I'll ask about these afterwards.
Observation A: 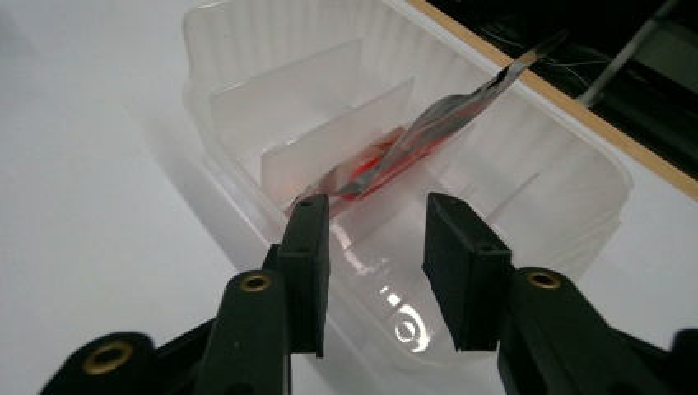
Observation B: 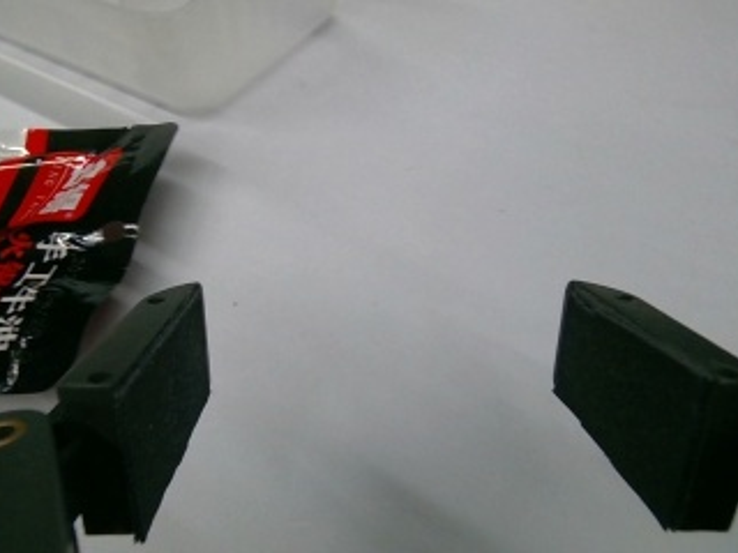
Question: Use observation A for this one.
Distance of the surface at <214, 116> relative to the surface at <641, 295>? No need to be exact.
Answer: distance from the surface at <641, 295> to the surface at <214, 116> is roughly 32 centimeters

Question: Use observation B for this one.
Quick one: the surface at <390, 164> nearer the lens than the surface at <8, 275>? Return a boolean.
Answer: false

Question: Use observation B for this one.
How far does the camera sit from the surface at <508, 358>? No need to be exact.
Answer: From where the picture was taken, the surface at <508, 358> is about 17 centimeters away.

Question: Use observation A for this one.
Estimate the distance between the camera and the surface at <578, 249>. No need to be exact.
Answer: From the lens, the surface at <578, 249> is about 17 centimeters away.

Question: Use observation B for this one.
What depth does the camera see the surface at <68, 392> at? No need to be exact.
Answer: The camera sees the surface at <68, 392> at a depth of 6 centimeters.

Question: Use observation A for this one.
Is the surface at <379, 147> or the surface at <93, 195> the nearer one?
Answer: Comparing the surface at <379, 147> with the surface at <93, 195>, the nearer to the camera is the surface at <379, 147>.

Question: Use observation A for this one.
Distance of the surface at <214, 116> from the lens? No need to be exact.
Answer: The z-distance from the camera to the surface at <214, 116> is 22 centimeters.

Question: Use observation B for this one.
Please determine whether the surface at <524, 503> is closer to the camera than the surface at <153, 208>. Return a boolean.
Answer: true

